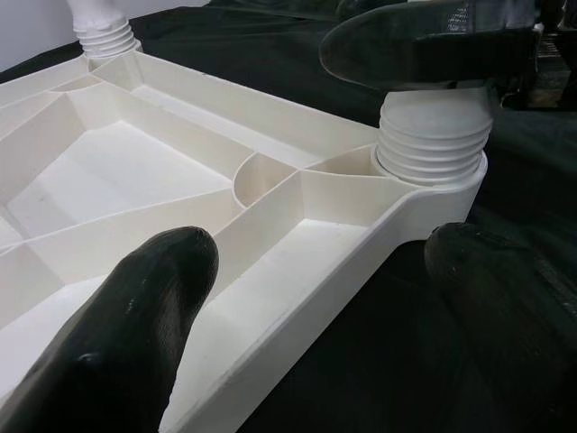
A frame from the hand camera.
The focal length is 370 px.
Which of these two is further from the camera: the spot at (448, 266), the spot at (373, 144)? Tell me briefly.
That would be the spot at (373, 144).

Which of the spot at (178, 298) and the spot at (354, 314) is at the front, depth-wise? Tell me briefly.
The spot at (178, 298) is closer to the camera.

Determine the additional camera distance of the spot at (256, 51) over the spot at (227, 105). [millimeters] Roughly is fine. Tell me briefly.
125 mm behind.

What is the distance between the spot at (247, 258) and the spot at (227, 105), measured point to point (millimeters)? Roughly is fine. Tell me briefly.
163 mm or so.

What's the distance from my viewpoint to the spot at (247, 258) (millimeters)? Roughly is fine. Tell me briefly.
Around 186 mm.

